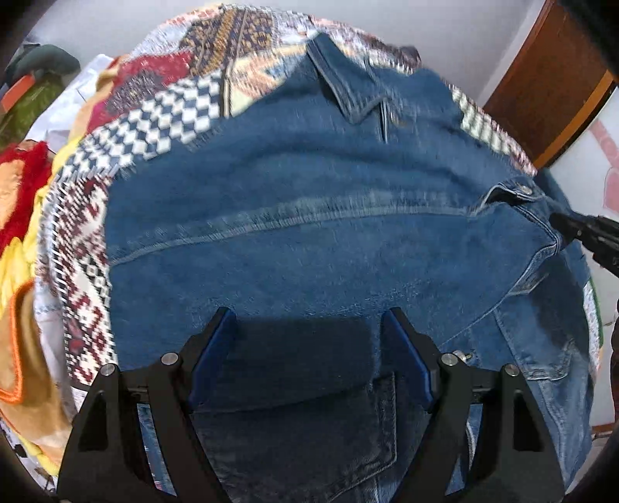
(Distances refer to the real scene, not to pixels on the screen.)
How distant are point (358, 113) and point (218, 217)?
0.453 feet

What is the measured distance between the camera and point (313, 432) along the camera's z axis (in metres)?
0.100

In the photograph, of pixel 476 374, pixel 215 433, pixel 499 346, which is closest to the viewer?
pixel 476 374

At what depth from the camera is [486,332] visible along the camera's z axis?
0.444 ft

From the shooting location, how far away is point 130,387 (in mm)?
54

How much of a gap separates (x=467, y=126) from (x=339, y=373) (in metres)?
0.397

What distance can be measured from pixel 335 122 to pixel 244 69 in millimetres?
151

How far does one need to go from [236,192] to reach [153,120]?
173mm

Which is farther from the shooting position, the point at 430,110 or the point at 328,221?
the point at 430,110

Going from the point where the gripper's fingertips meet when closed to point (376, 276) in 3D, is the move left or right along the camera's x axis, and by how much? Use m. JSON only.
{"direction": "right", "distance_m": 0.039}

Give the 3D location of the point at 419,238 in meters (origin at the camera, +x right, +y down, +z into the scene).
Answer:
(0.074, -0.007, 0.148)

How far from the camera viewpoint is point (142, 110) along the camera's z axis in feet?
0.619

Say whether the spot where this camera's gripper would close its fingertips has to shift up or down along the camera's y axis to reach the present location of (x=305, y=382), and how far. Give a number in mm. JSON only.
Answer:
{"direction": "down", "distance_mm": 36}

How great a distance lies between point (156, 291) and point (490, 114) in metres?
2.455

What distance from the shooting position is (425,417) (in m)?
0.098

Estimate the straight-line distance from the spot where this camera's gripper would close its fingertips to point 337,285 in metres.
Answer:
0.021

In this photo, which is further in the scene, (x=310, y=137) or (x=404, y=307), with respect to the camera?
(x=310, y=137)

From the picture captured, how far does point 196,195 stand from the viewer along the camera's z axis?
5.65 inches

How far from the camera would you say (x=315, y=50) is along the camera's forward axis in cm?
16.1

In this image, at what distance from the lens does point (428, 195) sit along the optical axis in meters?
0.164

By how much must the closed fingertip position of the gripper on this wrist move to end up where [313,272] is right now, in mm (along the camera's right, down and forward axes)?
(2, -22, 2)

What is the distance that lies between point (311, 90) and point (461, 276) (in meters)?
0.195

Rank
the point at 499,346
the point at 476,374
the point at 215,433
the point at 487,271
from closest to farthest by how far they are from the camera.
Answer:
the point at 476,374 < the point at 215,433 < the point at 499,346 < the point at 487,271

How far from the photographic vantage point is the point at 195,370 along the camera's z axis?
6.6cm

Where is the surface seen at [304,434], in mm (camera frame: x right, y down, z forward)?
(-3, 99, 99)

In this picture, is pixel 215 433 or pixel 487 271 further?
pixel 487 271

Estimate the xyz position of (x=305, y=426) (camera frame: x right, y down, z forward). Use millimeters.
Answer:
(-2, 95, 102)
